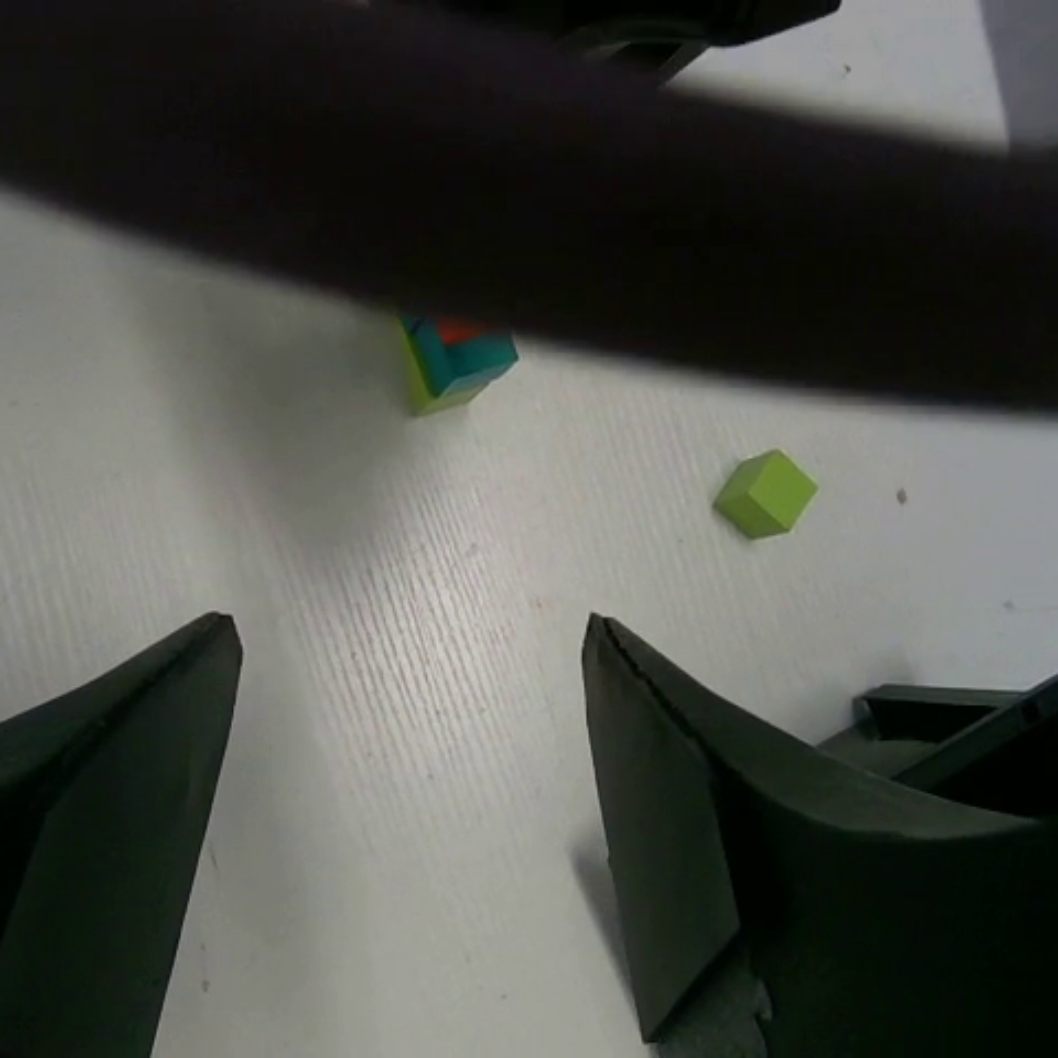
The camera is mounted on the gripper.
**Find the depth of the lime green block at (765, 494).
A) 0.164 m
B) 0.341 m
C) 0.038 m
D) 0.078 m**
B) 0.341 m

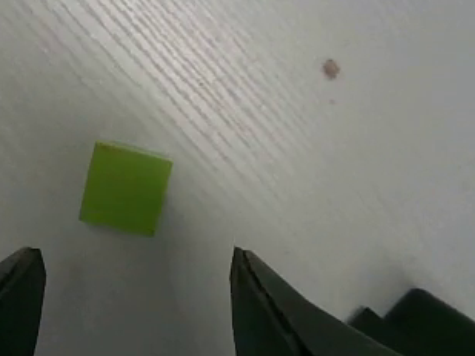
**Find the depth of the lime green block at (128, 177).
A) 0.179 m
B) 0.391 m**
A) 0.179 m

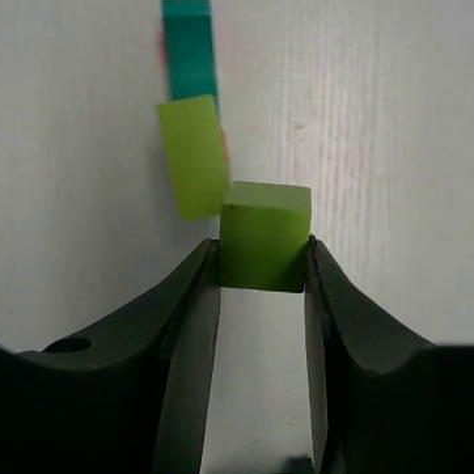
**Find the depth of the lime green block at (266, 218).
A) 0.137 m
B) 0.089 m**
A) 0.137 m

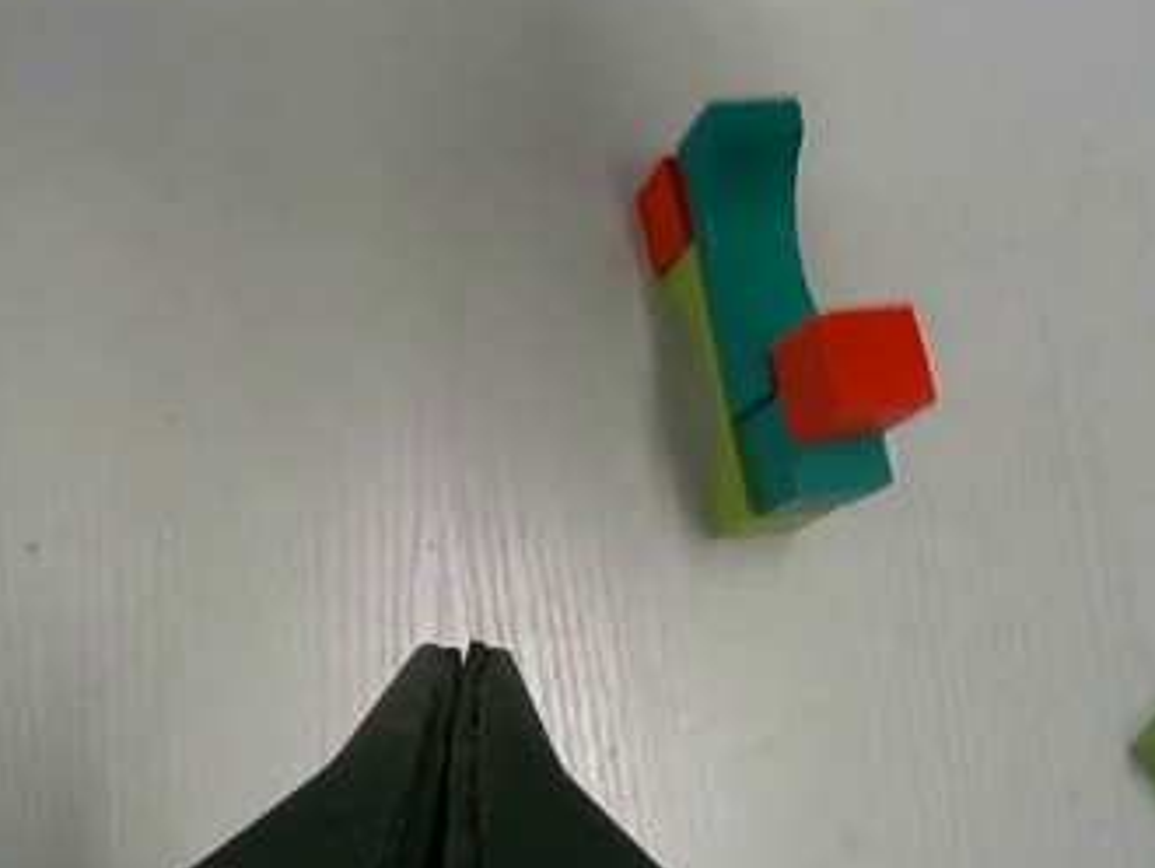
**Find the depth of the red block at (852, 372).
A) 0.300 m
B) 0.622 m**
A) 0.300 m

